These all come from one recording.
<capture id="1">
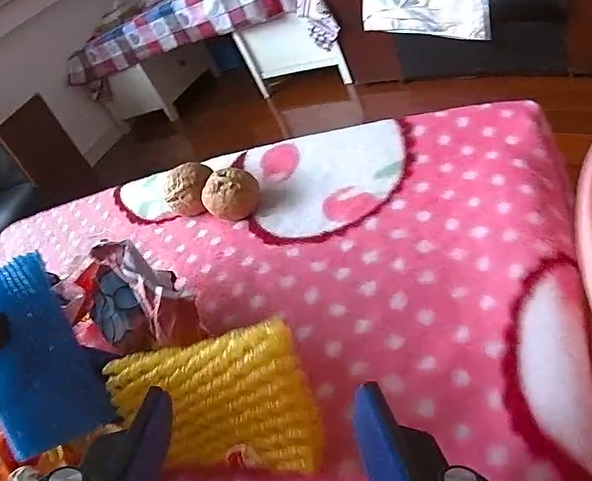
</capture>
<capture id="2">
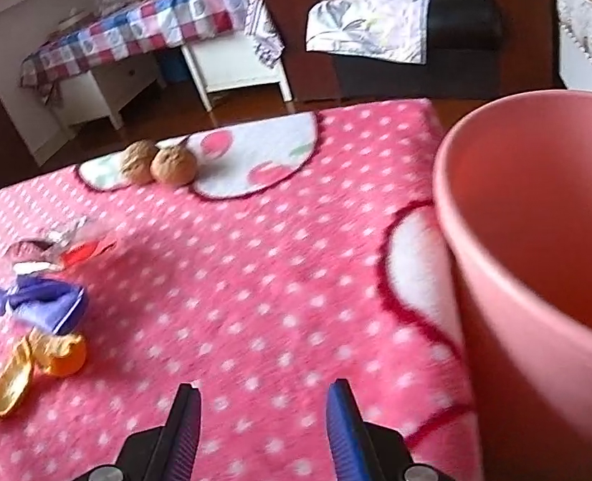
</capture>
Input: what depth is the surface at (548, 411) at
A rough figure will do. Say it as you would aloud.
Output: eighteen centimetres
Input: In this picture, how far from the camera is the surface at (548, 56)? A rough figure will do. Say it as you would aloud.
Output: one hundred thirteen centimetres
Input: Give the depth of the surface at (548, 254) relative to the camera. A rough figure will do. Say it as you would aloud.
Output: thirty-two centimetres
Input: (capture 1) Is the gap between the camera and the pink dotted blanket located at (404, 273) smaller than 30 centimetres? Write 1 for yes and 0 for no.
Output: 1
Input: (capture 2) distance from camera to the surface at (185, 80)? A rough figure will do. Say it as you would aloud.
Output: two hundred twenty-two centimetres
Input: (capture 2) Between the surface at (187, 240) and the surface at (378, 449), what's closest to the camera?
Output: the surface at (378, 449)
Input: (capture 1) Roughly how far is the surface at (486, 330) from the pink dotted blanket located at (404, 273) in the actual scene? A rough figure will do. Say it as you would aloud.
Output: five centimetres
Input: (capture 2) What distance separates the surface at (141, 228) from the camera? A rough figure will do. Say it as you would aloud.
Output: thirty-one centimetres
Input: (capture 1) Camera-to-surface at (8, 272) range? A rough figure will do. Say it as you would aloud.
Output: seventeen centimetres
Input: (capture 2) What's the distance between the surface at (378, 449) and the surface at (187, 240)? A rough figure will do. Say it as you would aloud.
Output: twenty-two centimetres
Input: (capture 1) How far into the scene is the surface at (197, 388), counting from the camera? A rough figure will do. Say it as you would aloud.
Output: fifteen centimetres
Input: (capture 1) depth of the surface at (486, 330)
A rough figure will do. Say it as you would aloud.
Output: sixteen centimetres
